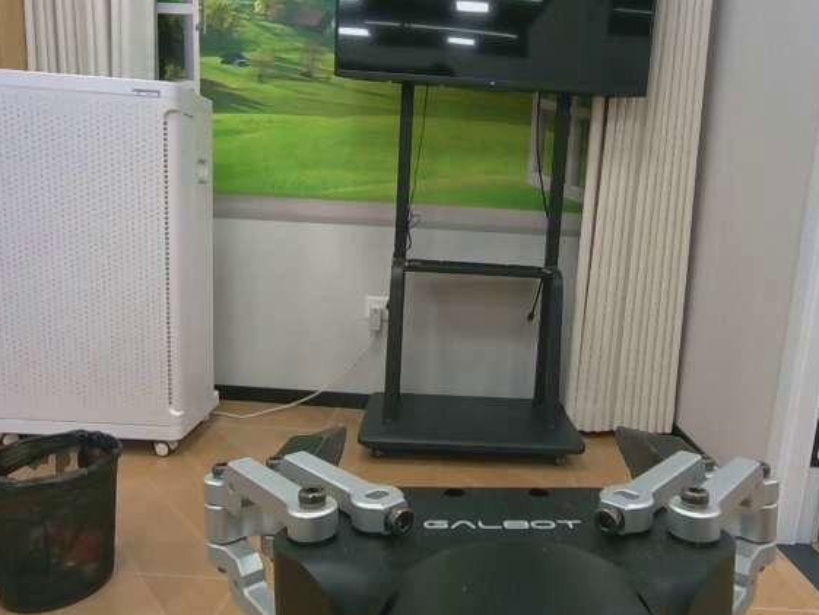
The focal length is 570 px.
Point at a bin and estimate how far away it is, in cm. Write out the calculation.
Position in the image: (51, 514)
Opposite edges: (57, 434), (57, 608)
Size in the image = 608 - 434 = 174 px
True size ≈ 32.6 cm
Distance from the camera = focal length * true size / size in the image = 570 * 32.6 / 174 = 106.8 cm
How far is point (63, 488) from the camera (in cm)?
102.0
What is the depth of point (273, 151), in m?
1.994
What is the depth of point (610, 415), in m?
2.008
